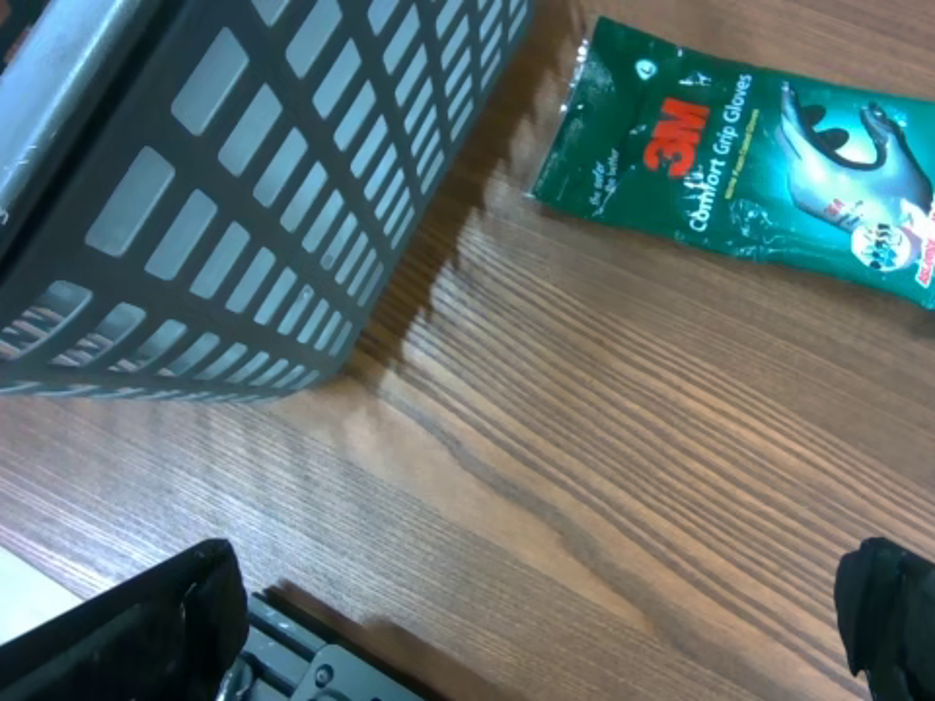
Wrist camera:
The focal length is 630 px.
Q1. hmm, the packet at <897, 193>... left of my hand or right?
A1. right

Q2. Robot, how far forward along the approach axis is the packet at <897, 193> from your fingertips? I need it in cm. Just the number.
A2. 30.4

